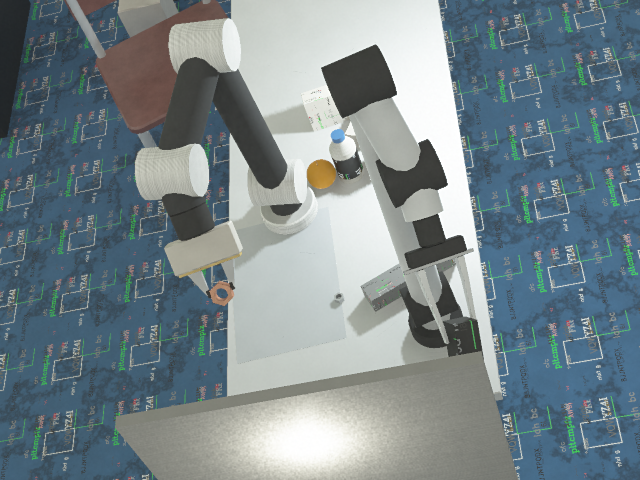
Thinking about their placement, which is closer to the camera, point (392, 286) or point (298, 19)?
point (392, 286)

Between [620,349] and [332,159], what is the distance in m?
1.077

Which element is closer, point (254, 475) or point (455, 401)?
point (455, 401)

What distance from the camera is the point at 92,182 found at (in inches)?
159.87

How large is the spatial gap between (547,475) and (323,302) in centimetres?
92.4

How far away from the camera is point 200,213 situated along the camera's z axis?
6.869 ft

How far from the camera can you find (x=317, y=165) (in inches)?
100.89

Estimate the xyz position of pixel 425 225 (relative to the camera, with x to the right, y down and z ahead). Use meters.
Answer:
(0.164, -0.023, 1.807)

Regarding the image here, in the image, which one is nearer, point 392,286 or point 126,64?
point 392,286

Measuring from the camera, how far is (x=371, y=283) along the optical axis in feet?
7.727

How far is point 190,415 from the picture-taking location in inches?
68.21

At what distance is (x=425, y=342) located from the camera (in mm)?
2256

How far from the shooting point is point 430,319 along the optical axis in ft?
7.238

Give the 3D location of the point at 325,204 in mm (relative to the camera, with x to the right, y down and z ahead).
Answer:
(12, -78, 2570)

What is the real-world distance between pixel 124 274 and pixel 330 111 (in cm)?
132.9

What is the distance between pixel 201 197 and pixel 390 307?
1.598 feet

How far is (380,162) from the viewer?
1799 mm
